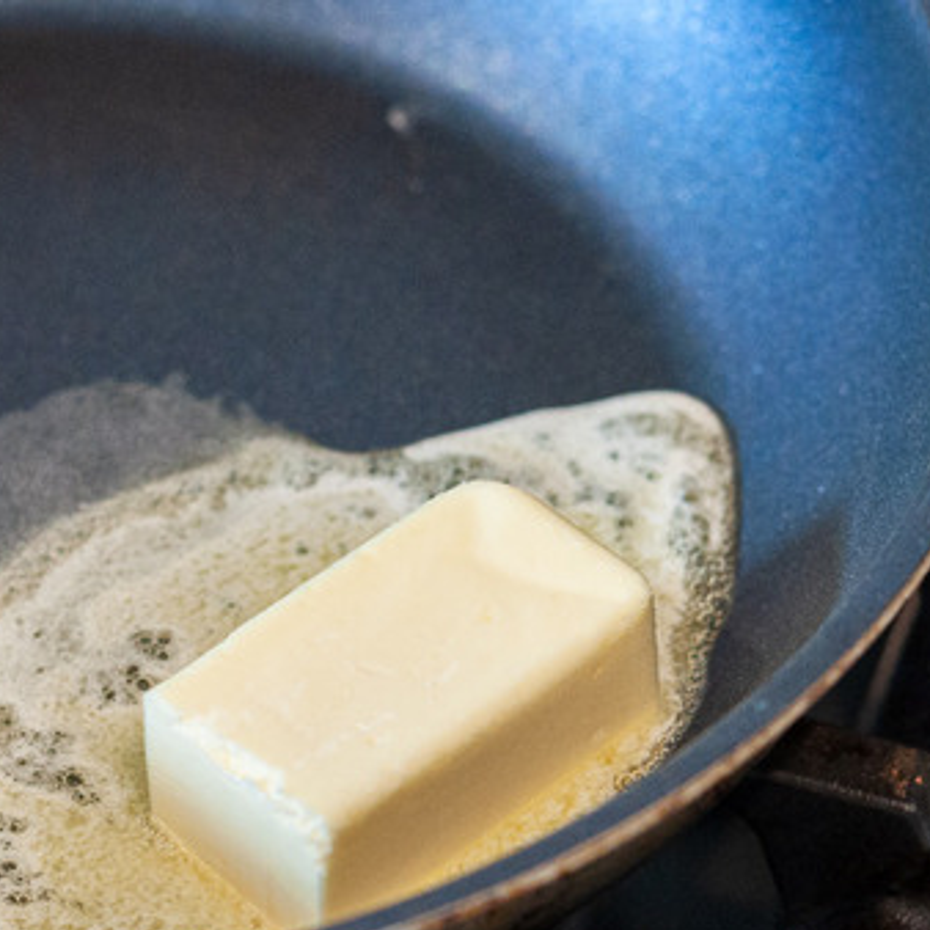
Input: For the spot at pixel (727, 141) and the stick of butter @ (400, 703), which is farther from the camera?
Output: The more distant is the spot at pixel (727, 141).
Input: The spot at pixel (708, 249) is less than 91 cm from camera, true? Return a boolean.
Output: True
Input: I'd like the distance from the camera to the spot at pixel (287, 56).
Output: 47.6 cm from the camera.
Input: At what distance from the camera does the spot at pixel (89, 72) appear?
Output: Approximately 47.5 cm.
